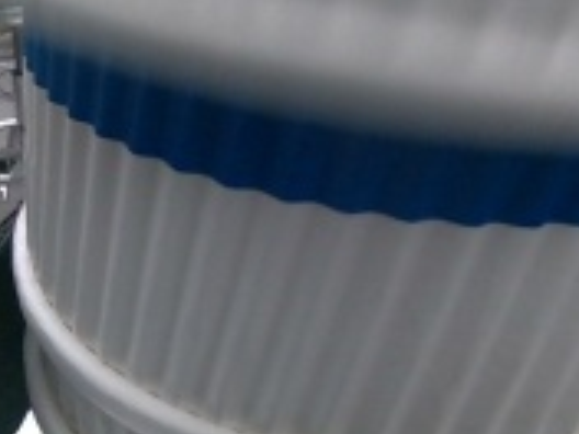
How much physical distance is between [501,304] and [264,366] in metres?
0.015

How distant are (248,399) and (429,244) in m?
0.015

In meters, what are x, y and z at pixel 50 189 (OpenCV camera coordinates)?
(-0.017, -0.002, 0.051)

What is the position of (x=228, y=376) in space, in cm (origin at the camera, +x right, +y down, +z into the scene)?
(-0.4, 1.0, 4.5)

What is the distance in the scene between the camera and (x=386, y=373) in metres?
0.043

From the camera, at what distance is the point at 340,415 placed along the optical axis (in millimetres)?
45

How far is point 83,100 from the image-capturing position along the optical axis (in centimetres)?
4.4

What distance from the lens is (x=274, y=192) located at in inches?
1.59

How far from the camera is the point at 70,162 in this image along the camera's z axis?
48 mm

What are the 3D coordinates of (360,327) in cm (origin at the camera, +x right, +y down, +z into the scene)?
(0.4, 0.7, 4.2)

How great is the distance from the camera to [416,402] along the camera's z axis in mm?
44

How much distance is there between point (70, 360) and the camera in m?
0.051

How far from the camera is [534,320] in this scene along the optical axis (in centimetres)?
4.3

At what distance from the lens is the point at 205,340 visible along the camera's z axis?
4.5 centimetres

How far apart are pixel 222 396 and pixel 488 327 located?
0.017 metres
